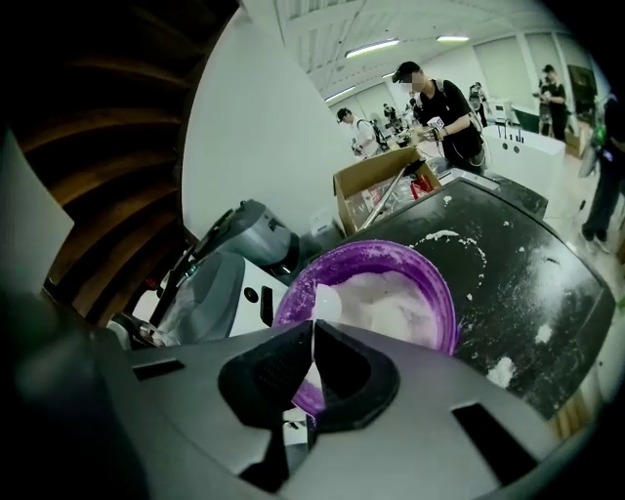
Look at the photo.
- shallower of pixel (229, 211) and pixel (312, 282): Pixel (312, 282)
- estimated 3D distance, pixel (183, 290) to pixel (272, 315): 26.2 centimetres
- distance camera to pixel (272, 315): 42.4 centimetres
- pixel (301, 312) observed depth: 18.0 centimetres
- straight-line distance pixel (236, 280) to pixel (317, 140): 117.7 centimetres
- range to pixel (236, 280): 40.1 centimetres
